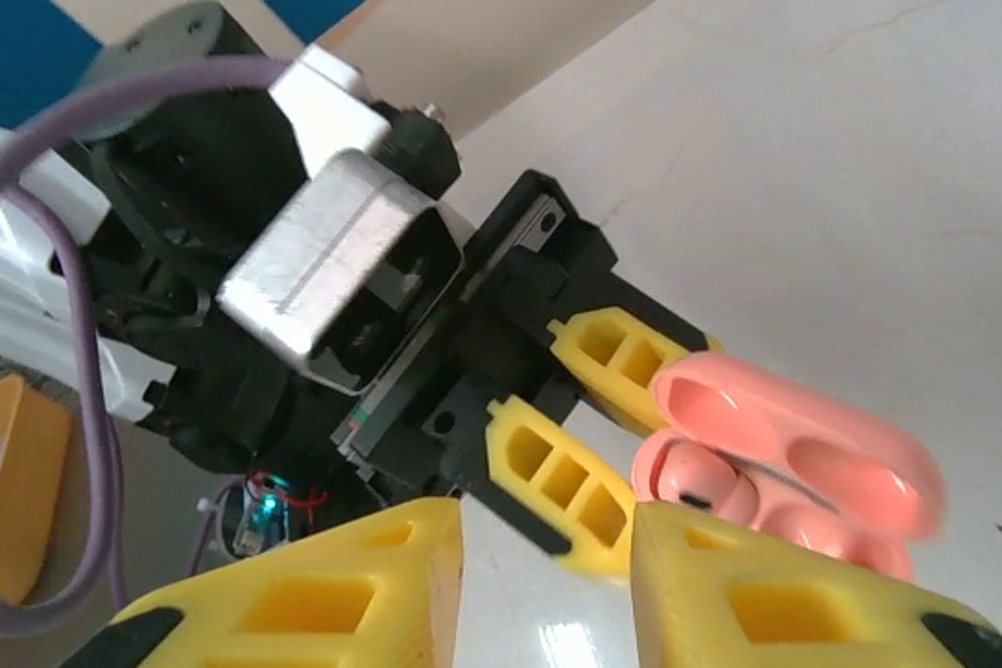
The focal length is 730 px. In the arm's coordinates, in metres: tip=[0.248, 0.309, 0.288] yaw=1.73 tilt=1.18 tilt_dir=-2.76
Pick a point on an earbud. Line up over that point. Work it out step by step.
Earbud: at (698, 477)
Spot straight below the gripper: below the image
Error right in the image ≈ 0.004 m
Error up in the image ≈ 0.030 m
Image right, in the arm's axes = (cos(yaw), sin(yaw)) = (cos(1.73), sin(1.73)) = (-0.159, 0.987)
Image up, in the arm's axes = (-sin(yaw), cos(yaw)) = (-0.987, -0.159)
Move = error right × image right + error up × image up = 0.004 × (-0.159, 0.987) + 0.030 × (-0.987, -0.159) = (-0.030, -0.001) m
Goal = tip + move = (0.248, 0.309) + (-0.030, -0.001) = (0.218, 0.308) m
Distance to move = √((-0.030)² + (-0.001)²) = 0.030 m
Lined up before the move (within 0.02 m)? 0.030 ≥ 0.02, so no
